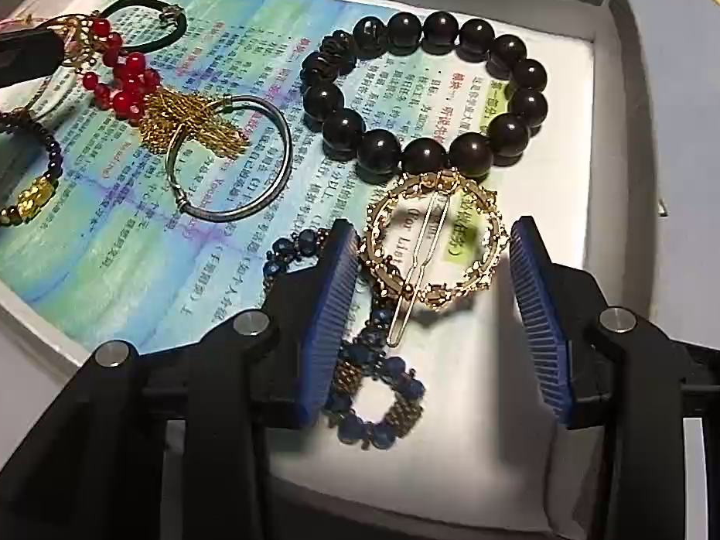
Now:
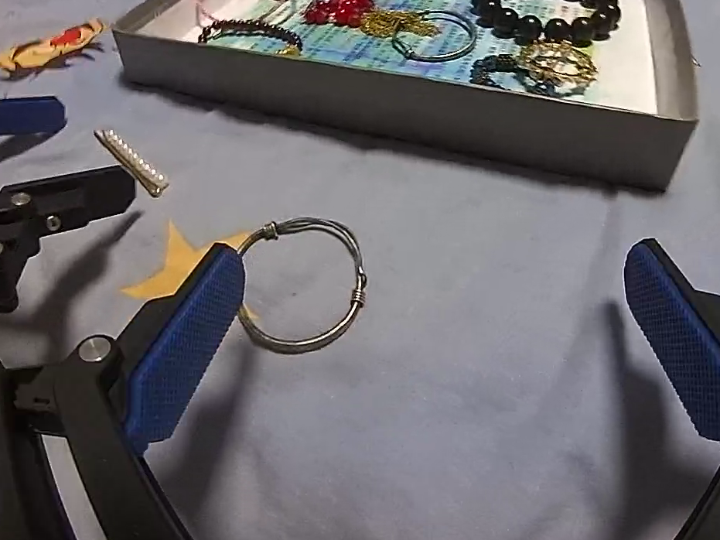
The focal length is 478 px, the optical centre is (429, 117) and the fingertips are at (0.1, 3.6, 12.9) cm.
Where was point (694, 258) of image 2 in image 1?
out of view
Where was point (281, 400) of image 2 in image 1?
out of view
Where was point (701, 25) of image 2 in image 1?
[680, 109]
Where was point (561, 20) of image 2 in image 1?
[433, 140]
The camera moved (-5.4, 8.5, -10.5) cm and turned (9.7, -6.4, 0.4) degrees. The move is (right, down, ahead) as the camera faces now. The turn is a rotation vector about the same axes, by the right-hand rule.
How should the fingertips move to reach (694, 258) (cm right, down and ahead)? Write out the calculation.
In image 1: out of view, so can't triangulate
Depth ~ 13.6 cm
Right of the camera ~ 8.8 cm
Down from the camera ~ 4.7 cm
From the fingertips = (right, down, depth) - fingertips = (8.8, 4.7, 13.6) - (0.1, 3.6, 12.9) = (8.7, 1.1, 0.7) cm
Between the fingers? no
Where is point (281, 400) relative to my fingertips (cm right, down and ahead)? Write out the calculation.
In image 1: out of view, so can't triangulate
Depth ~ 11.2 cm
Right of the camera ~ -4.1 cm
Down from the camera ~ 7.9 cm
From the fingertips = (right, down, depth) - fingertips = (-4.1, 7.9, 11.2) - (0.1, 3.6, 12.9) = (-4.2, 4.3, -1.7) cm
Between the fingers? no
